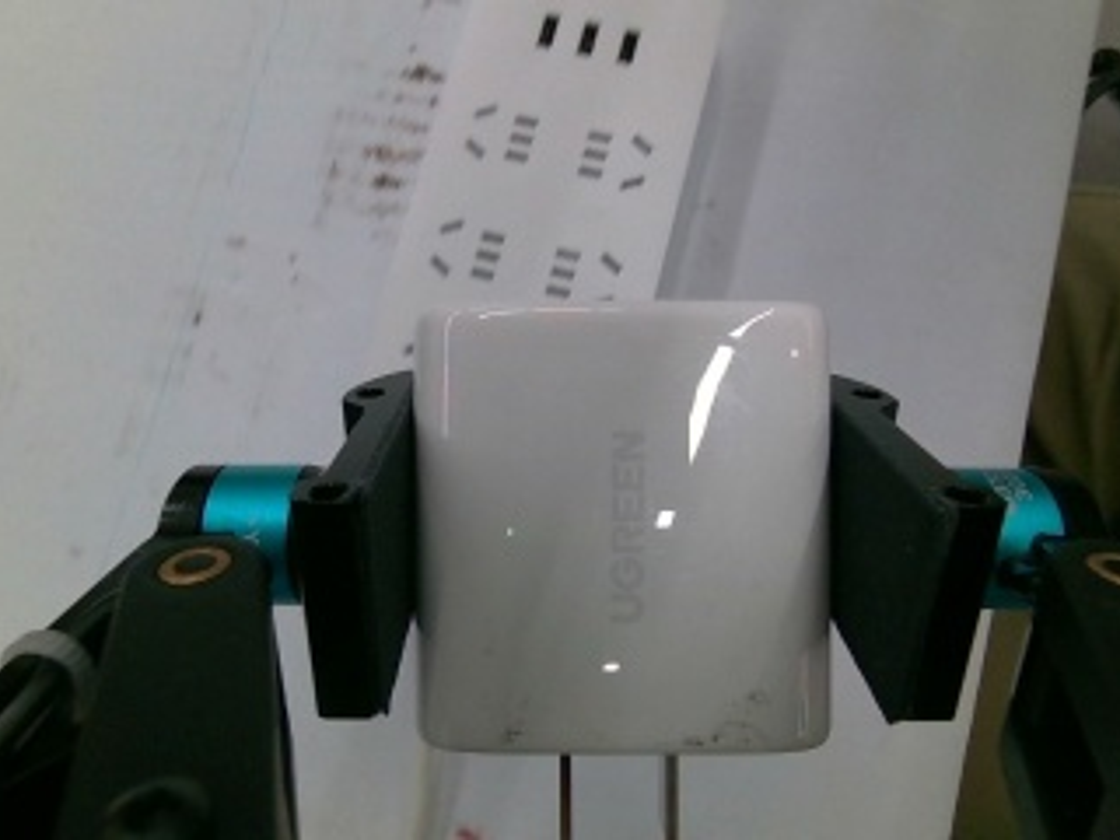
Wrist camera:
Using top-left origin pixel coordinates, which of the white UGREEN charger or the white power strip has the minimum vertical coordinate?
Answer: the white power strip
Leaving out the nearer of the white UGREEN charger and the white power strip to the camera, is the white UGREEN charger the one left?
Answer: no
